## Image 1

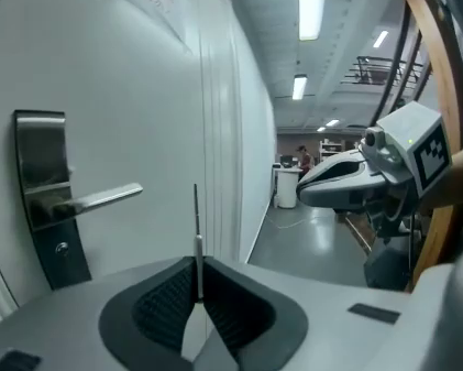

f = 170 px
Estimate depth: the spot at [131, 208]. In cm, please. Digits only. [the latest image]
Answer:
28.8
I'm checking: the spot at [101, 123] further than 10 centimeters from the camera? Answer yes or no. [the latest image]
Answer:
Yes
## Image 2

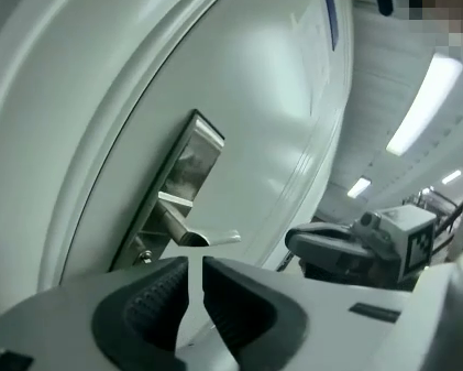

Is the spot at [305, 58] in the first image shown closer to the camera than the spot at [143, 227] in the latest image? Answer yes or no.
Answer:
No
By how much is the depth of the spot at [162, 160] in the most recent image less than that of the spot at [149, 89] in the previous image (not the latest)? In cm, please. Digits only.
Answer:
12.7
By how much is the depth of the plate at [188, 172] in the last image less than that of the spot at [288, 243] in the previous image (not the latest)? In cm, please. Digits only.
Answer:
195.7
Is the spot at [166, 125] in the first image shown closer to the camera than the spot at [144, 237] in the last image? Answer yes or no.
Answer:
No
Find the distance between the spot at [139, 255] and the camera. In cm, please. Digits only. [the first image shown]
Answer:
31.3
